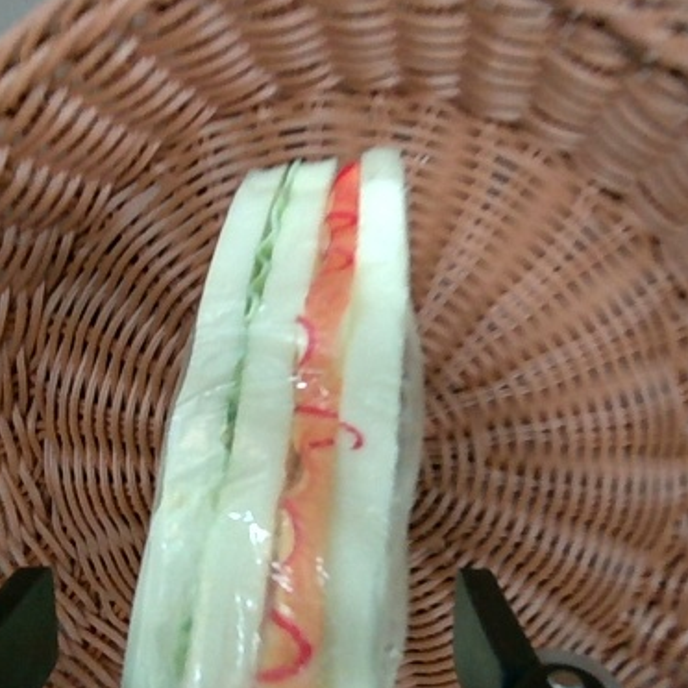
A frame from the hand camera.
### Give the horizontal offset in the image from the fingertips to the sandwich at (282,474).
right by 0.006m

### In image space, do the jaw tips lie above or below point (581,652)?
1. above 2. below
1

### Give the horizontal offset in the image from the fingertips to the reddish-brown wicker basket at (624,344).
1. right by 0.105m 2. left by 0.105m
1

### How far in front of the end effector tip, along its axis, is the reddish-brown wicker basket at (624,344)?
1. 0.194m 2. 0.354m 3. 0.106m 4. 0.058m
4

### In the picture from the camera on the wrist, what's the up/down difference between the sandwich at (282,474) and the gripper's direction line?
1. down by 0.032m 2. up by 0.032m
2

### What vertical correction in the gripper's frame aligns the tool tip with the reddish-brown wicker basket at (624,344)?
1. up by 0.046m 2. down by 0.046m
1

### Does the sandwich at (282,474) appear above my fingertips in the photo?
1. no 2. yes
2

